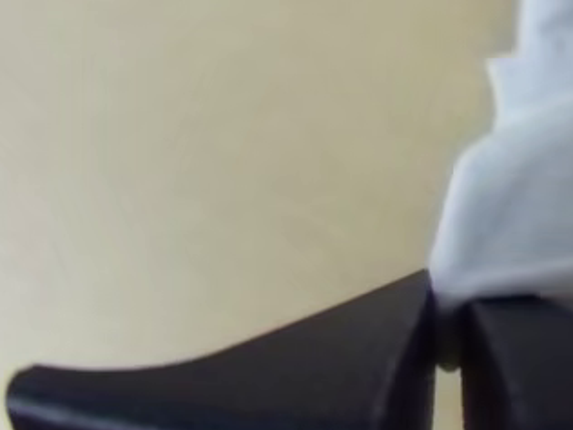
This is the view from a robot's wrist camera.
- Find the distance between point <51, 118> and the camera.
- 21.0cm
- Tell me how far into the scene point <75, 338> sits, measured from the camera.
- 19.7cm
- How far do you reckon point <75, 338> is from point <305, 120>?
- 10.4cm
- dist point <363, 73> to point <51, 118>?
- 11.2cm
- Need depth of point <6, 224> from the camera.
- 20.9cm
